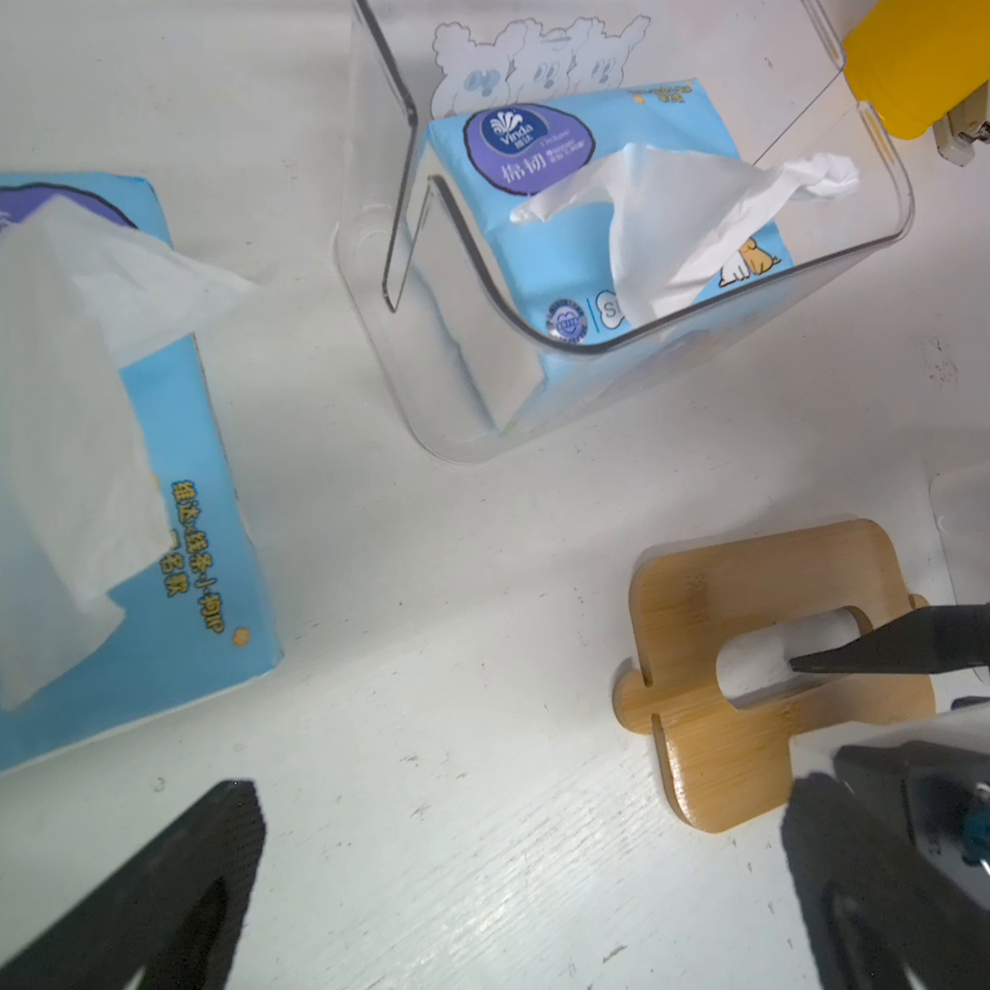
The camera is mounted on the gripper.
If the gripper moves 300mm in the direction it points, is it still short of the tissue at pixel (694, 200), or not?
nope
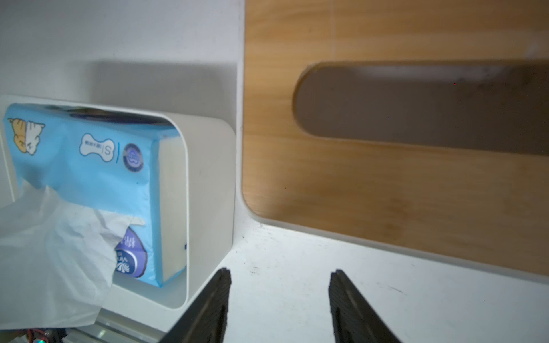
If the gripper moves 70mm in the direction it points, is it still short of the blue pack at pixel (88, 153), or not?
nope
